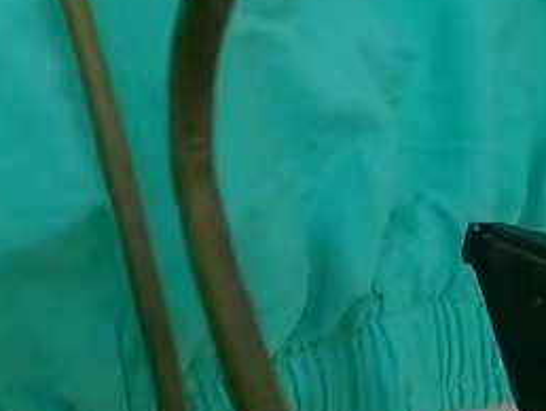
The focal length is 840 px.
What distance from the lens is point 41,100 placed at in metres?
0.14

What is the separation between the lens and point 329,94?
162 millimetres

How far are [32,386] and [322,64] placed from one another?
8.0 cm

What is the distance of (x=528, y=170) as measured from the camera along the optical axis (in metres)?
0.17

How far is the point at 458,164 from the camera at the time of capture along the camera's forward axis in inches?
6.49

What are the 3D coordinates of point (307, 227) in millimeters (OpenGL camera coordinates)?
(6, -4, -158)

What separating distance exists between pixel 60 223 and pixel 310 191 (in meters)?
0.05

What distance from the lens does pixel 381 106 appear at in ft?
0.53

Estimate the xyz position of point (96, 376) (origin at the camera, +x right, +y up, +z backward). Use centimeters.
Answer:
(-3.0, -2.9, -14.1)

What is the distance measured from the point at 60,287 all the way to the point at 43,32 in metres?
0.04

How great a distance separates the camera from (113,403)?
14.2 centimetres

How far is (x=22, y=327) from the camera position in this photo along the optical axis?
5.35 inches

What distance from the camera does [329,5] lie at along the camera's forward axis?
16.3 cm

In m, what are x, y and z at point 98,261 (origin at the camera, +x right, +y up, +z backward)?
(-0.030, -0.010, -0.142)

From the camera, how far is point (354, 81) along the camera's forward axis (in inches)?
6.42

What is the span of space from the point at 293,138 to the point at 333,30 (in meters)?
0.02
